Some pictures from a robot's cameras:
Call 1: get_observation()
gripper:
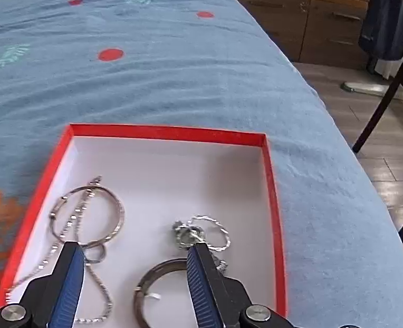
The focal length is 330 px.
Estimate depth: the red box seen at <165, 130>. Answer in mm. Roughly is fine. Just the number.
321
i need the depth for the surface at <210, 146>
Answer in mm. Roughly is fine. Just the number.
330
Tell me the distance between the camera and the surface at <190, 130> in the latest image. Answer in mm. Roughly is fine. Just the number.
319
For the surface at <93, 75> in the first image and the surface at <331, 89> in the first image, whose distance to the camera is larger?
surface at <331, 89> in the first image
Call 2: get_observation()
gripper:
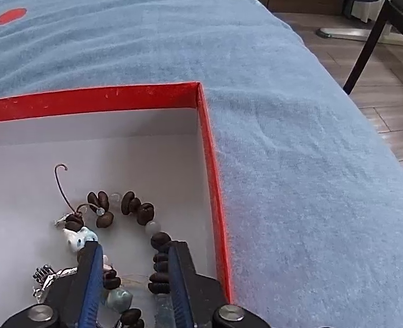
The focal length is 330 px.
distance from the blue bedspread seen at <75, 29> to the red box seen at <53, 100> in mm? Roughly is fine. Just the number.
161
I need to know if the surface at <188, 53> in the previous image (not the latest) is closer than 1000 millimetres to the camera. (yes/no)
yes
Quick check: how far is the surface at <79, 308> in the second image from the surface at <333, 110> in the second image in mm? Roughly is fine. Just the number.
221
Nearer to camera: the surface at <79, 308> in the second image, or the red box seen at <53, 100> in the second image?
surface at <79, 308> in the second image
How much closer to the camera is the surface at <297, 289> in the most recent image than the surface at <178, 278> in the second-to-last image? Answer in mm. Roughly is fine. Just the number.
112
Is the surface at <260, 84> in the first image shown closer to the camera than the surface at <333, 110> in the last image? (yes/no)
no
